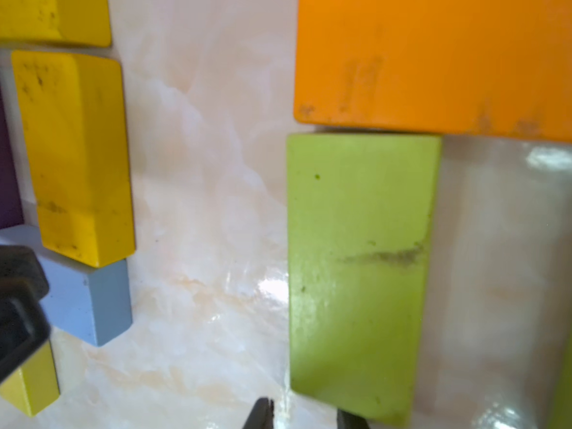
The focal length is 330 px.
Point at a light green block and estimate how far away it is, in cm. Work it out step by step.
Pixel: (357, 272)
Endpoints: (354, 413), (364, 133)
Size in pixels = sqrt((364 - 354)^2 + (413 - 133)^2) = 280 px
Physical size: about 5.9 cm
Depth = focal length * physical size / size in pixels = 330 * 5.9 / 280 = 7.0 cm
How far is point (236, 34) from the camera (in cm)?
8.2
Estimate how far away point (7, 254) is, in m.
0.085
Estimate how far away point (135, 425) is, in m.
0.149
